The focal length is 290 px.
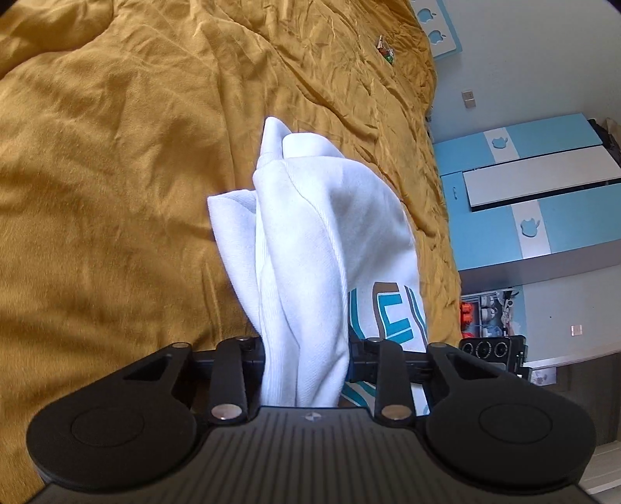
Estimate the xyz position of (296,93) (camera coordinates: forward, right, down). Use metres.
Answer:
(0.235, -0.015, -0.153)

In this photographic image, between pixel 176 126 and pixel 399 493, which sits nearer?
pixel 399 493

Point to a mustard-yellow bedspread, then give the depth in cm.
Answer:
(117, 174), 8.2 cm

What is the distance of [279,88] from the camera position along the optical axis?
210 millimetres

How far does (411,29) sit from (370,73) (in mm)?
1176

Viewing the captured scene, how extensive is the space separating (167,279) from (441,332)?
1.698 ft

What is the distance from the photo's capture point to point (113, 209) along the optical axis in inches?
3.17

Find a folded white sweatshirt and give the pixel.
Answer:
[330, 240]

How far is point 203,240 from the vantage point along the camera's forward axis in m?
0.115

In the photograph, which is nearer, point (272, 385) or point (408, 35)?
point (272, 385)

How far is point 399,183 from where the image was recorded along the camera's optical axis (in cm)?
43.8

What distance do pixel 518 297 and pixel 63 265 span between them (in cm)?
249.8

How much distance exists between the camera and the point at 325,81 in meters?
0.292

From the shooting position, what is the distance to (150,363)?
74 millimetres

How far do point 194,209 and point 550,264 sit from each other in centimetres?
220.3

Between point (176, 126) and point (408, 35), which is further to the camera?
point (408, 35)

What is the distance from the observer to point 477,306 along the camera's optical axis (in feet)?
6.259

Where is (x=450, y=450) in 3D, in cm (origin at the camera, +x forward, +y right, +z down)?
(4.5, 2.8, 3.9)

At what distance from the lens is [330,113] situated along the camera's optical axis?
290 mm
